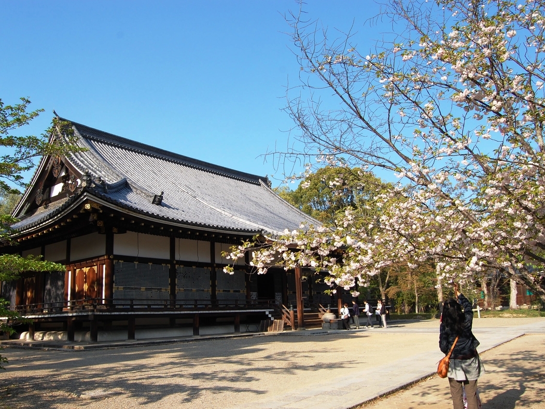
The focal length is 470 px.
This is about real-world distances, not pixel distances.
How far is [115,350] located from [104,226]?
14.4ft

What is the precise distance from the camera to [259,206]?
2910 cm

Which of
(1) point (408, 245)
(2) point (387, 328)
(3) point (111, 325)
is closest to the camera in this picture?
(1) point (408, 245)

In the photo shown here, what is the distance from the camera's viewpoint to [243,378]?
8.87m

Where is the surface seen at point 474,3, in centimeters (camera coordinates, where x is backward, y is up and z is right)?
(-596, 252, 253)

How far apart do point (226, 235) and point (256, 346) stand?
653 cm

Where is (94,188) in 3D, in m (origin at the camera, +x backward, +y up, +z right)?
(-15.41, 0.54, -5.92)

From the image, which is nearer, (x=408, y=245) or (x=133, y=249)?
(x=408, y=245)

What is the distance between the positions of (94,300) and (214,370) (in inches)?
298

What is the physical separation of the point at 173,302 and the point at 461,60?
14.6 m

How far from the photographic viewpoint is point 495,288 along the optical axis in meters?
38.1

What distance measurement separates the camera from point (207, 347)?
48.7 feet

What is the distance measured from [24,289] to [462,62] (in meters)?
21.1

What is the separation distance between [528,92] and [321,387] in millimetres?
5239

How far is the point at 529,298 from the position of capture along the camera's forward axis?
47834 mm

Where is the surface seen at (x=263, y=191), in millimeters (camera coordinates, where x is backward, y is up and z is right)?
(-34247, 963, -654)

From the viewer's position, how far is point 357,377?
8.59 metres

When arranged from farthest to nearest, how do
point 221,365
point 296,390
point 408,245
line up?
point 221,365 → point 296,390 → point 408,245

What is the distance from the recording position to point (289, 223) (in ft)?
90.5

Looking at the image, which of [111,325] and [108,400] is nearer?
[108,400]

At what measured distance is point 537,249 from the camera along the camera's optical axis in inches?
243

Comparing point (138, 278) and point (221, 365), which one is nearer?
point (221, 365)

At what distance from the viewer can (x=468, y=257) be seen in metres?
5.90
